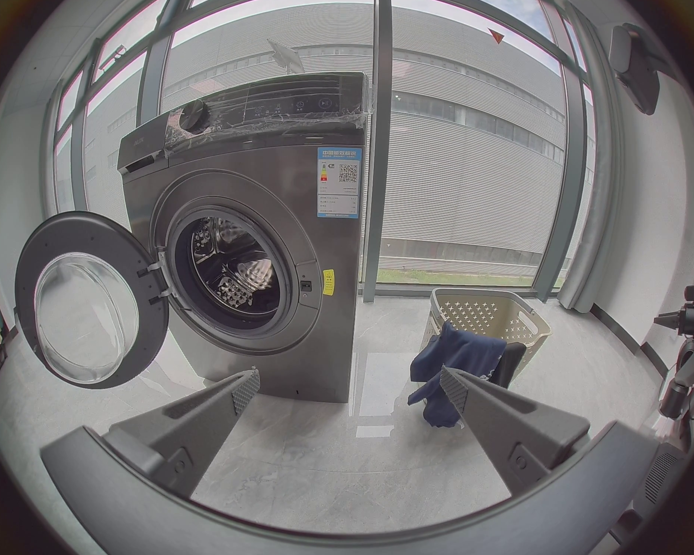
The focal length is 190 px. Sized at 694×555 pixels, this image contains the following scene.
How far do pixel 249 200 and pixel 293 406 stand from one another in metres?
0.634

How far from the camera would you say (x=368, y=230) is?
3.133 ft

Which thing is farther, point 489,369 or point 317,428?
point 317,428

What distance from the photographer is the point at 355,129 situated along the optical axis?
0.239 meters

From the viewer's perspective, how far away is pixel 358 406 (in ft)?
1.914

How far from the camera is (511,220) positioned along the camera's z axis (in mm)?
1052

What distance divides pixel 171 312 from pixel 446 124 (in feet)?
4.821

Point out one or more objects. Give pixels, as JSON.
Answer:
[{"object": "drum", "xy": [230, 273]}]

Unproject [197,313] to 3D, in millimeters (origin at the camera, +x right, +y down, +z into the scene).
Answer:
(-397, 98, 429)

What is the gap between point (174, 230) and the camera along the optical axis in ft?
1.071

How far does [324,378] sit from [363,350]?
34.3 cm

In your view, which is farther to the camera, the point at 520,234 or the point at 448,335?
the point at 520,234

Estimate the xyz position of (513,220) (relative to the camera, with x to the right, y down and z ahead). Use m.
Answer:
(1.156, -0.391, 1.050)

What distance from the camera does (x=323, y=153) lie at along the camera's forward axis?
259 mm

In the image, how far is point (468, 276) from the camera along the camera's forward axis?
4.119ft

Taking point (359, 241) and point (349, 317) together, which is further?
point (349, 317)

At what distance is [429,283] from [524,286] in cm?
95.1

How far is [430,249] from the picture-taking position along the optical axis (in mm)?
1163
